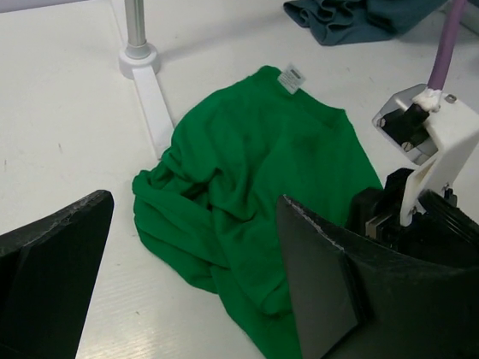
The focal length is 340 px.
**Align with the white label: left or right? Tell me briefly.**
Right, I think.

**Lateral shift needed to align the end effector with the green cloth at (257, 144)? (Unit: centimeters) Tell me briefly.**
I'd say 6.4 cm right.

